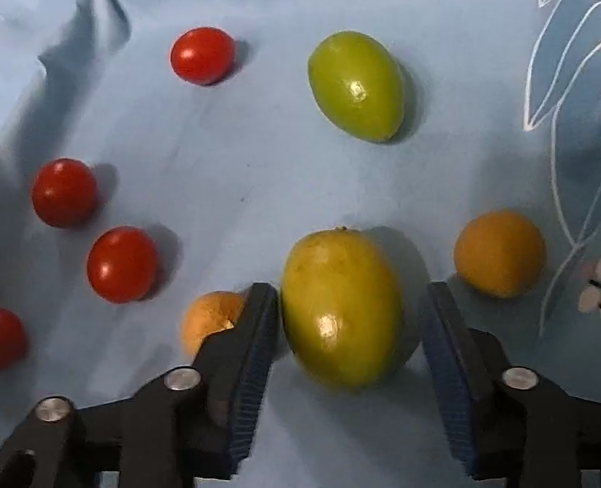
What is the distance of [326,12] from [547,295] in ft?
0.517

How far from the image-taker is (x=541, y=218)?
5.21 inches

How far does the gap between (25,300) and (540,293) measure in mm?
211

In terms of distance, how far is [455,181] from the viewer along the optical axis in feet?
0.483

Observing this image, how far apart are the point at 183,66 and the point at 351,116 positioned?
88 millimetres

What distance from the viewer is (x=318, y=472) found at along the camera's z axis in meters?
0.122

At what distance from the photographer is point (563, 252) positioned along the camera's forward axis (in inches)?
4.92

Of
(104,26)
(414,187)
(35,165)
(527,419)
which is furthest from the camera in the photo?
(104,26)

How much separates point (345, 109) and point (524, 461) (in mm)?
124

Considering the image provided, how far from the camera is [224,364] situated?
0.089 meters

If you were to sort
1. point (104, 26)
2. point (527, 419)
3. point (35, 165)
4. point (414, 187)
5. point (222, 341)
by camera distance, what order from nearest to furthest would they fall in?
point (527, 419), point (222, 341), point (414, 187), point (35, 165), point (104, 26)

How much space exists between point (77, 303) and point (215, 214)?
73 mm

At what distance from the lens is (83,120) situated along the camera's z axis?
0.220 metres

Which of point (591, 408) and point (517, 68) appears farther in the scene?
point (517, 68)

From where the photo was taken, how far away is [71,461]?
65mm

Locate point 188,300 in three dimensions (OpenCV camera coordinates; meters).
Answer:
(-0.041, 0.021, 0.160)

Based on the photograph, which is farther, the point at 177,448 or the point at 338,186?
the point at 338,186

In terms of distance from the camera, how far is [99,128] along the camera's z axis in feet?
0.698

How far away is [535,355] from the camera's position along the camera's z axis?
0.114m

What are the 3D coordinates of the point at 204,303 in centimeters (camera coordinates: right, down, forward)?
(-2.9, 1.8, 13.3)

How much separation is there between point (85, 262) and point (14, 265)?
4.9 cm

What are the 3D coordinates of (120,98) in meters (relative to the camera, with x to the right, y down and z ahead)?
(-0.097, -0.074, 0.217)

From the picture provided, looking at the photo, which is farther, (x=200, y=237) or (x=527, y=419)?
(x=200, y=237)
